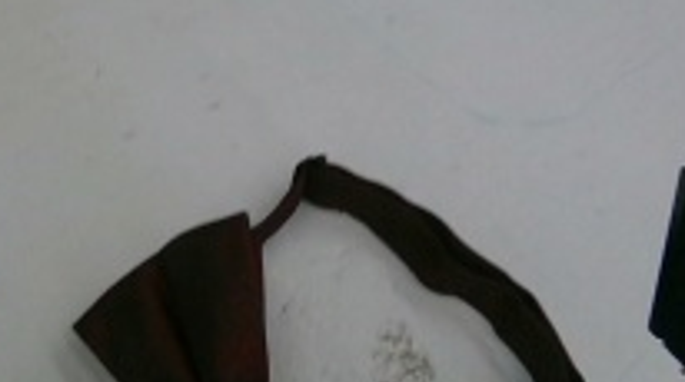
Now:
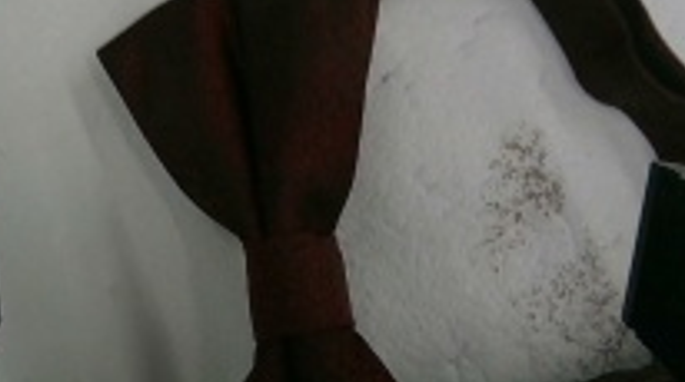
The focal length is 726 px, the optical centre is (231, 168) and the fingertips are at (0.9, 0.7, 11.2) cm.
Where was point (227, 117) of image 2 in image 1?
[174, 354]
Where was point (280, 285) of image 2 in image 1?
out of view
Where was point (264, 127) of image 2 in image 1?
[201, 355]
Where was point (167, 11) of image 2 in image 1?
[119, 288]
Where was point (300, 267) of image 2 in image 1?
out of view
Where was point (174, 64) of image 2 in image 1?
[130, 323]
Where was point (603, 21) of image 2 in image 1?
[424, 240]
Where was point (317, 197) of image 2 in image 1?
out of view
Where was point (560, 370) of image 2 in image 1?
out of view
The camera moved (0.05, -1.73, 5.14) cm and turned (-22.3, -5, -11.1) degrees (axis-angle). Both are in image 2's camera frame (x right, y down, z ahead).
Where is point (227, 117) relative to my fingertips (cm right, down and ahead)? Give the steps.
Match in image 1: (174, 354)
Lens distortion: small
With the camera's turn undone = (174, 354) rotated by (22.3, 5, 11.1) degrees = (232, 60)
Shift in y = 60 - 117 = -57 px
Pixels from centre = 60 - 168 = -108 px
Depth = (focal length * move down - pixels from centre * move ahead) / shift = (726 * (-1.73) - (-108) * 5.14) / (-57) = (-1255.98 - (-555.12)) / (-57) = -700.86 / (-57) = 12.3 cm
Right of the camera = (x - centre x) * depth / focal length = (227 - 231) * 12.3 / 726 = -0.1 cm
Down from the camera = (y - centre y) * depth / focal length = (117 - 168) * 12.3 / 726 = -0.9 cm
From the fingertips = (right, down, depth) - fingertips = (-0.1, -0.9, 12.3) - (0.9, 0.7, 11.2) = (-1.0, -1.6, 1.1) cm
Between the fingers? no
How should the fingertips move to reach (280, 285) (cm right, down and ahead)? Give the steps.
Match in image 1: out of view, so can't triangulate
Estimated depth: about 11.0 cm
Right of the camera = (x - centre x) * depth / focal length = (280 - 231) * 11.0 / 726 = 0.7 cm
Down from the camera = (y - centre y) * depth / focal length = (285 - 168) * 11.0 / 726 = 1.8 cm
From the fingertips = (right, down, depth) - fingertips = (0.7, 1.8, 11.0) - (0.9, 0.7, 11.2) = (-0.2, 1.1, -0.2) cm
Between the fingers? yes
